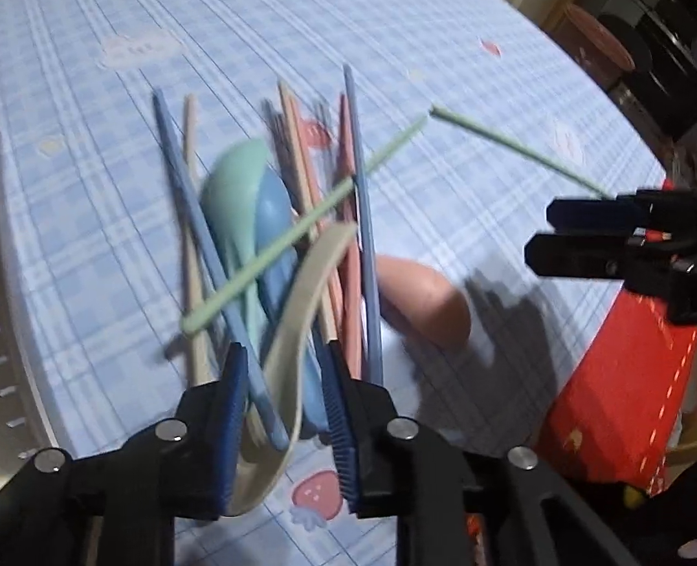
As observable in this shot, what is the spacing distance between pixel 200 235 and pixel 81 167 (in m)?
0.094

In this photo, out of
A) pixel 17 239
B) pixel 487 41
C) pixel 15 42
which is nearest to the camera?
pixel 17 239

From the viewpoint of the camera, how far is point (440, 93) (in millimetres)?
307

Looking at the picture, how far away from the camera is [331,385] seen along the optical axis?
0.106 meters

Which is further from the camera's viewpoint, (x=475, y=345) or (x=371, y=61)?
(x=371, y=61)

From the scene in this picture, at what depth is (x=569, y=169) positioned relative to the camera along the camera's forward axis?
0.331 metres

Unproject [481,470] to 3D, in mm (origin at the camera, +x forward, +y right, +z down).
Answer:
(74, 29, 39)

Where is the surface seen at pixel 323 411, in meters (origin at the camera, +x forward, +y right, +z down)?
(0.169, -0.010, 0.056)

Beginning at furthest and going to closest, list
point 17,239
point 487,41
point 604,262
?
1. point 487,41
2. point 17,239
3. point 604,262

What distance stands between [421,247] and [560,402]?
0.459 feet

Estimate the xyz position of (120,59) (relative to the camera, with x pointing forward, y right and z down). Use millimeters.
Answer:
(222, -161, -163)

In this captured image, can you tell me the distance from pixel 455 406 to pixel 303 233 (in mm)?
122

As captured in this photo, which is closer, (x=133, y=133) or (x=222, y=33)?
(x=133, y=133)

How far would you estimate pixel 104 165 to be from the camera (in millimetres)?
190

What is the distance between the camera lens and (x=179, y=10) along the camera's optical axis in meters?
0.260

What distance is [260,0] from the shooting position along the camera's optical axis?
0.965 ft

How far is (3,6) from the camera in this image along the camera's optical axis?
208 millimetres

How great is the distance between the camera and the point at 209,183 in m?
0.186

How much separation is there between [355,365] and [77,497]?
13.2cm

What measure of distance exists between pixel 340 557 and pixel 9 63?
0.400 metres

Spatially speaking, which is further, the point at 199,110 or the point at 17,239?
the point at 199,110

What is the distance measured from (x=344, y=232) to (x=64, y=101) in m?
0.207

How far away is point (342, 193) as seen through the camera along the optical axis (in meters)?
0.208
